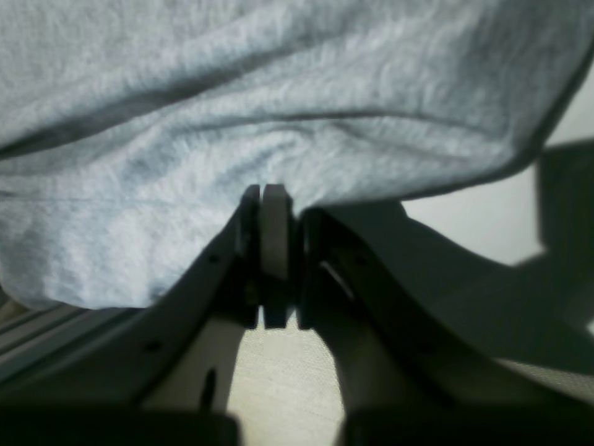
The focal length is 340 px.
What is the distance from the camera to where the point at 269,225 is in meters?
0.095

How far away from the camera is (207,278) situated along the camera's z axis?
0.077 metres

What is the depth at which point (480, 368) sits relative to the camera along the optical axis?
55mm

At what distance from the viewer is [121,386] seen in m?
0.049

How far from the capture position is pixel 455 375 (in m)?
0.053
